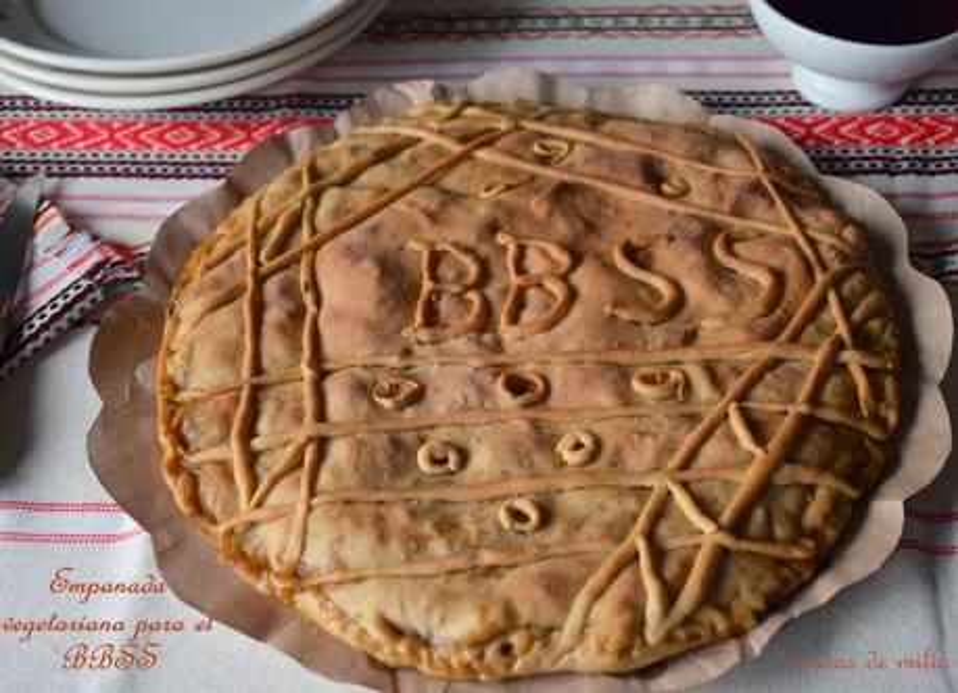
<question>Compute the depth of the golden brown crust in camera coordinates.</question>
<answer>73.2 cm</answer>
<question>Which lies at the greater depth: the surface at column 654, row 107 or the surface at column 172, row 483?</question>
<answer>the surface at column 654, row 107</answer>
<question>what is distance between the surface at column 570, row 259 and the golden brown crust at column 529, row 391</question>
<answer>7.5 cm</answer>
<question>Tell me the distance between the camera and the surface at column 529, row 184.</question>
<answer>81.3 cm</answer>
